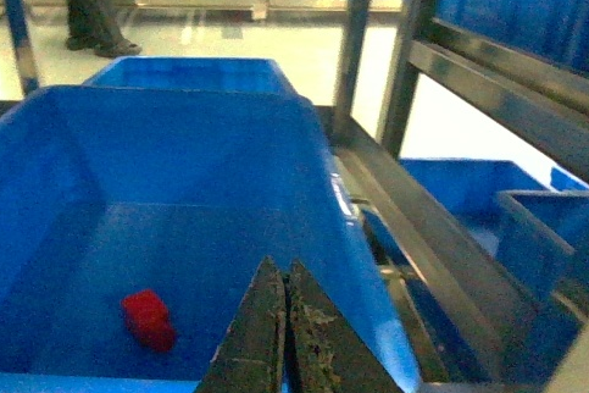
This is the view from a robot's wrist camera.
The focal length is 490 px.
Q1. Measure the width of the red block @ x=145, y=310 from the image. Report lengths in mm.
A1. 37

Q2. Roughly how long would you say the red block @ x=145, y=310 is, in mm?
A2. 56

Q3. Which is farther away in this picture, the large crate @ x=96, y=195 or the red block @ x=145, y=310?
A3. large crate

